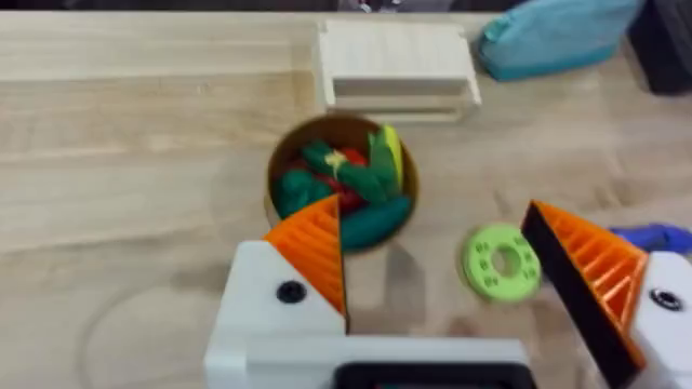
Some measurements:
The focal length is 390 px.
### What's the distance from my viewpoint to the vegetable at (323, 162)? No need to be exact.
roughly 37 cm

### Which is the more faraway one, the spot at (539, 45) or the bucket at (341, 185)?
the spot at (539, 45)

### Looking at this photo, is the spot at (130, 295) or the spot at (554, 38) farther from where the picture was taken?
the spot at (554, 38)

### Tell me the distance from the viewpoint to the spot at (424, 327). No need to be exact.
roughly 43 cm

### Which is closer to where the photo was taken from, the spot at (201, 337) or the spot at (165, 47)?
the spot at (201, 337)

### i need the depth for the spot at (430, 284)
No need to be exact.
roughly 44 cm

